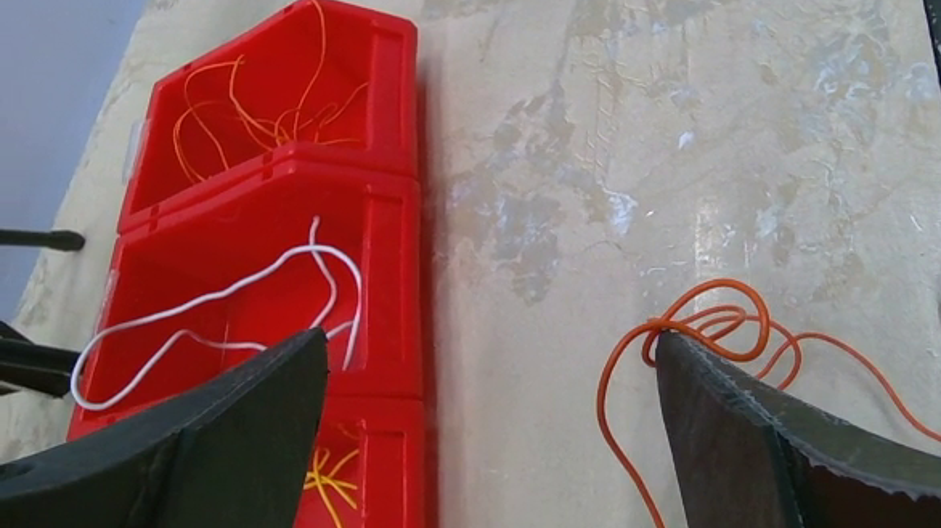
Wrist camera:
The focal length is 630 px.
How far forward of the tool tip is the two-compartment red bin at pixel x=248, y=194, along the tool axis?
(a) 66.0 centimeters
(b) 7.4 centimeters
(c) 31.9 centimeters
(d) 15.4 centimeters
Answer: (d) 15.4 centimeters
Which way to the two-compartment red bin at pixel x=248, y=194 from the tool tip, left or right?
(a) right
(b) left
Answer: (b) left
